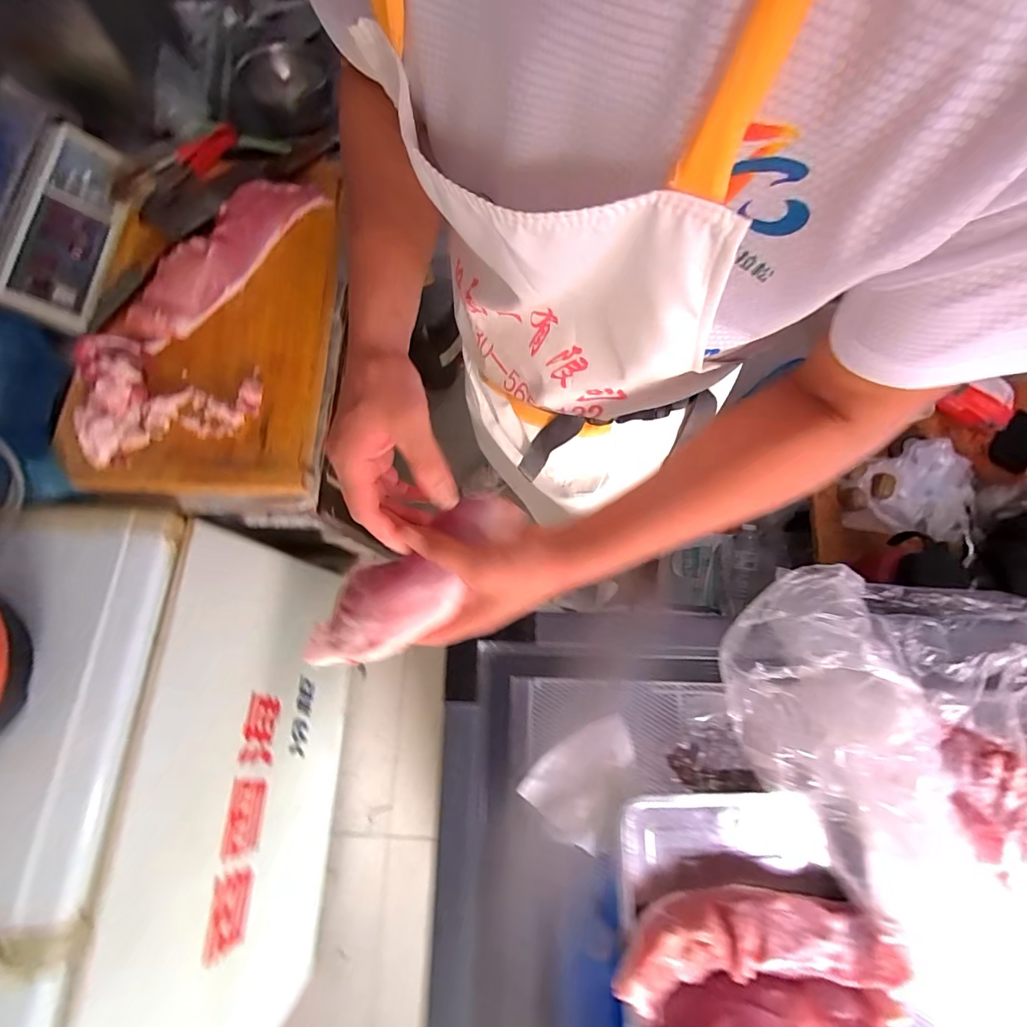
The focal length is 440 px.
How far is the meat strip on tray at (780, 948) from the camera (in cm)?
46.5
